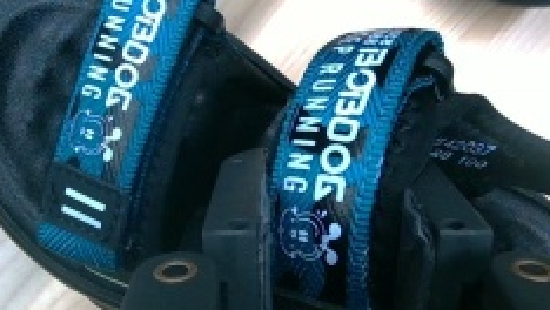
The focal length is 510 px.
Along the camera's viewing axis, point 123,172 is 0.116 m out.
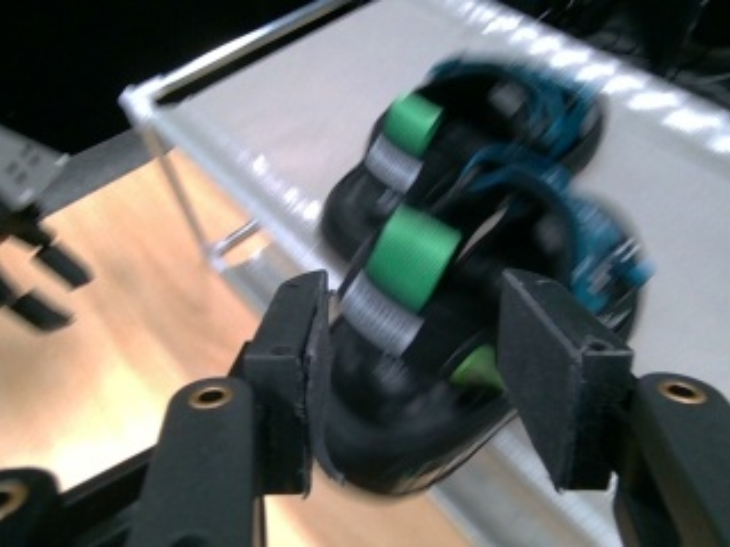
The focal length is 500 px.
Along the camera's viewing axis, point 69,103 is 1.226 m out.
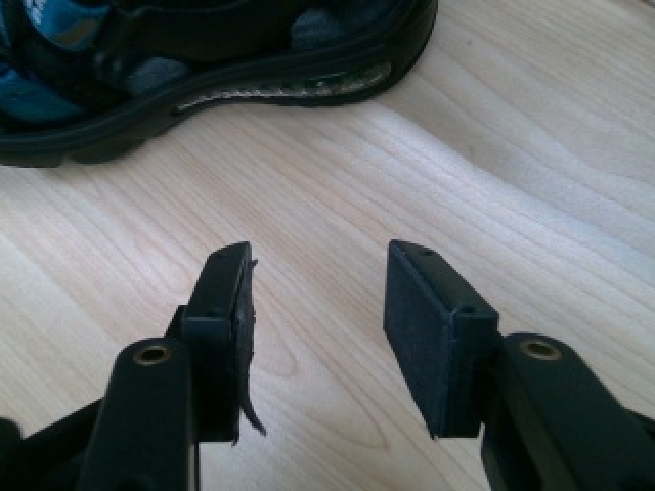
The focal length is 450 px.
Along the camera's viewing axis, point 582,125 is 0.167 m out.
